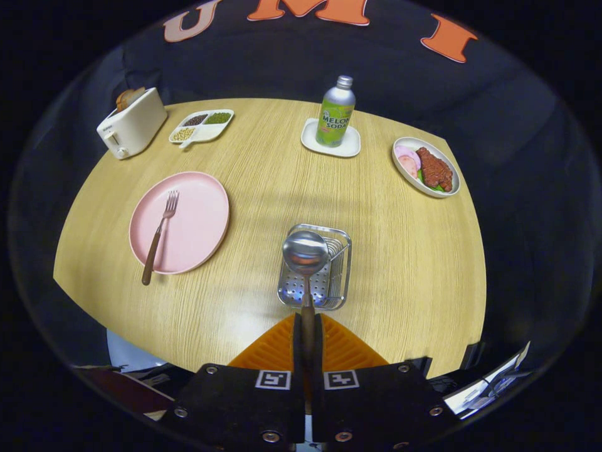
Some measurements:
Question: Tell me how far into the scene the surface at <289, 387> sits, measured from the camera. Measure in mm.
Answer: 53

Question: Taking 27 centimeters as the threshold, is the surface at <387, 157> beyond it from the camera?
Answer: yep

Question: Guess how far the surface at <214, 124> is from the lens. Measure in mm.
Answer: 398

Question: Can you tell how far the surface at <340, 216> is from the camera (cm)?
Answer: 33.8

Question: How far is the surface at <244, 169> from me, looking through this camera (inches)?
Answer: 14.5

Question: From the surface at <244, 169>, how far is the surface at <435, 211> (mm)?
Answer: 395

